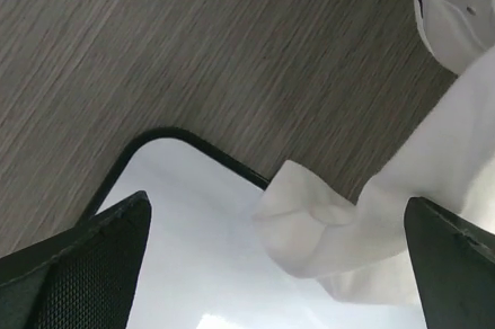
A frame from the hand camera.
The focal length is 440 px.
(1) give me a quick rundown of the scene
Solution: A white panel with rounded corners and a dark edge sits on a grey-brown wood-grain surface. White cloth comes in from the right and overlaps the panel, and dark gripper fingers show at the lower left and right.
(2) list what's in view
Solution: White cloth, a white panel with a dark rim, a wood-grain surface and two dark gripper fingers.
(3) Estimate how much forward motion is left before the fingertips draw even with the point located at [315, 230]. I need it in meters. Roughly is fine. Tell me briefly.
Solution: Looks like 0.02 metres.
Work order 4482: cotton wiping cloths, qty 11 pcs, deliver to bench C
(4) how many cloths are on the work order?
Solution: The work order lists 11 pcs.
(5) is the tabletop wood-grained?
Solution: Yes, it has a streaky wood-grain look.
